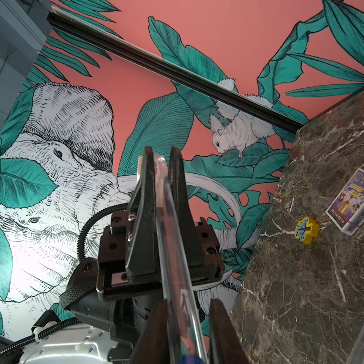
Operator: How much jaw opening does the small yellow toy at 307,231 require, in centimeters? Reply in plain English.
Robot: The small yellow toy at 307,231: about 4.7 cm.
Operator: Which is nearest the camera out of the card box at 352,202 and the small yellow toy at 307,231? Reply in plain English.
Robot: Should be the card box.
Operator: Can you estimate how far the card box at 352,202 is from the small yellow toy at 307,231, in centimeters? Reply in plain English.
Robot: Best guess: 10.8 cm.
